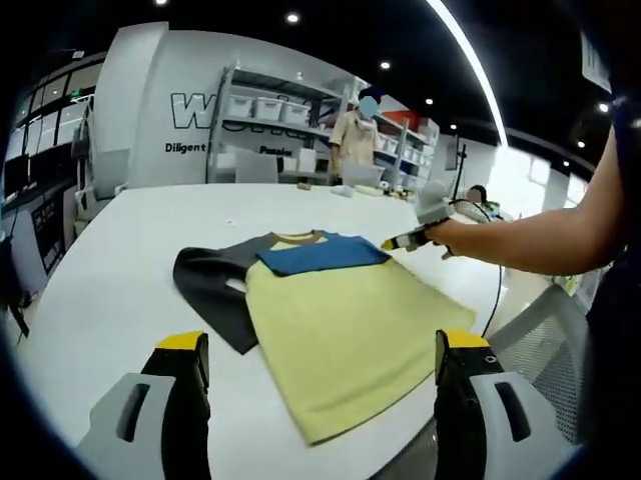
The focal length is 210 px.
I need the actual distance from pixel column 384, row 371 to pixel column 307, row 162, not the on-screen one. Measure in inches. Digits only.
102.5
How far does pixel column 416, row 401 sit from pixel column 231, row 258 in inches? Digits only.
14.1
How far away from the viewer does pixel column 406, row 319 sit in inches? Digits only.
11.9
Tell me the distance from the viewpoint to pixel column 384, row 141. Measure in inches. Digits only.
128.7
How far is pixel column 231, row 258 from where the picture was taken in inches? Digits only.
14.0
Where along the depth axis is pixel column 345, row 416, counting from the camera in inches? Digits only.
5.9
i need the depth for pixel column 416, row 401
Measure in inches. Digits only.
6.6
